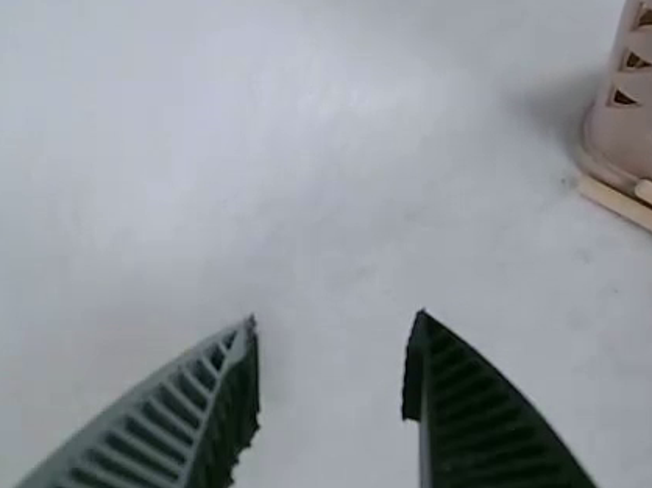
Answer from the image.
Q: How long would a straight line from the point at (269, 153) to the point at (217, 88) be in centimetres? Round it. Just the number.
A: 4
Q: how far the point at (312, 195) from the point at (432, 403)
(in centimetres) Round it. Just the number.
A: 15
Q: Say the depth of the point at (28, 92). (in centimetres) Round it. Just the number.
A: 29
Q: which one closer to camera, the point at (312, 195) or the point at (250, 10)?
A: point at (312, 195)
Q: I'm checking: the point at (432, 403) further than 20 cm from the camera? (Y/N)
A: N.
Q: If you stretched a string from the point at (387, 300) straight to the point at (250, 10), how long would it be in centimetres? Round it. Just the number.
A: 14
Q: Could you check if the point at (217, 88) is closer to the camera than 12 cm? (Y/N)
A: N.
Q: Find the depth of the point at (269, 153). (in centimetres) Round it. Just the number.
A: 26
